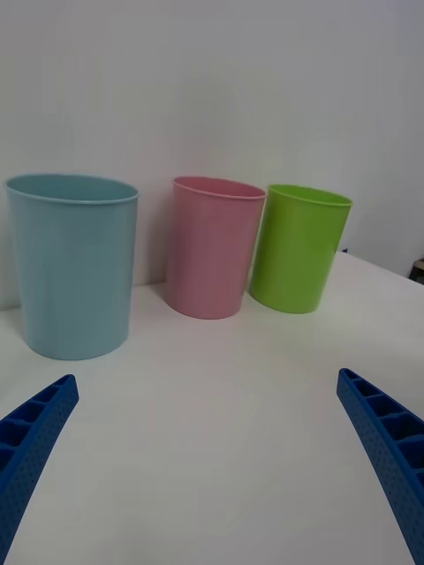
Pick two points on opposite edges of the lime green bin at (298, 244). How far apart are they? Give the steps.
Real size ~ 26.8 cm
Endpoints: (288, 311), (311, 188)
Size in the image = sqrt((311 - 288)**2 + (311 - 188)**2) = 125 px
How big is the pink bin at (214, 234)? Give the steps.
Real size ~ 26.3 cm
Endpoints: (206, 317), (220, 179)
Size in the image = sqrt((220 - 206)**2 + (317 - 179)**2) = 139 px
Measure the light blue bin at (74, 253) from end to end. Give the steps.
Real size ~ 26.4 cm
Endpoints: (60, 359), (72, 175)
Size in the image = sqrt((72 - 60)**2 + (359 - 175)**2) = 184 px
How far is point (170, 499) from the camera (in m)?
0.32
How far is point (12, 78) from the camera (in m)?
0.45
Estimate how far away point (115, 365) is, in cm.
47.7
